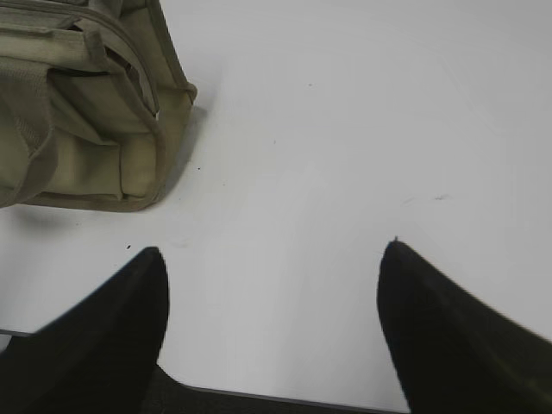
Measure how much further back the point at x=190, y=218 is relative to the point at x=34, y=22. Measure in centimetres. 12.1cm
Give the 3D distance separating the point at x=106, y=84 and the point at x=190, y=218. Measure in centimetres. 13.9cm
Could you check if the point at x=531, y=221 is closer to the camera than 22cm? No
Judge whether the point at x=106, y=84 lies more than 10cm away from the camera. Yes
